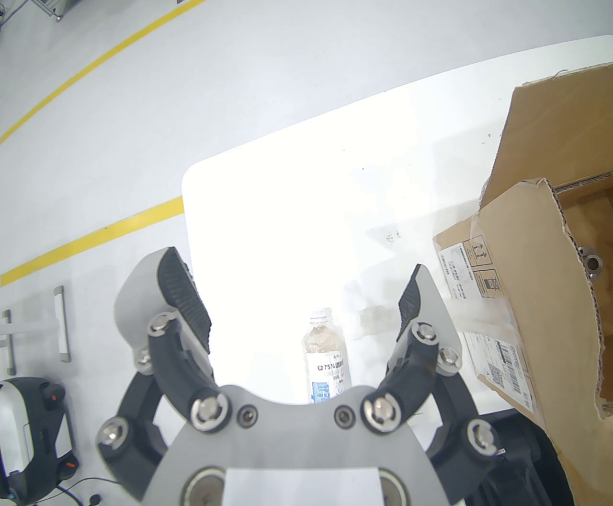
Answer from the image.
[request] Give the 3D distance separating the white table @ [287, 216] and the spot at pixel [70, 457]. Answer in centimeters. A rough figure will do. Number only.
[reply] 200
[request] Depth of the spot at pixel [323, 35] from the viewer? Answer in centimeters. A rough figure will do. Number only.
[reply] 114
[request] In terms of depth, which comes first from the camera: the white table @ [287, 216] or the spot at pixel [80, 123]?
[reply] white table @ [287, 216]
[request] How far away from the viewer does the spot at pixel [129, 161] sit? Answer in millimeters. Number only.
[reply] 1353
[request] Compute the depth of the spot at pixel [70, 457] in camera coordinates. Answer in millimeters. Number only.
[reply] 1181
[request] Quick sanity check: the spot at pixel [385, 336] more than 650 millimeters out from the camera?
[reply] No.
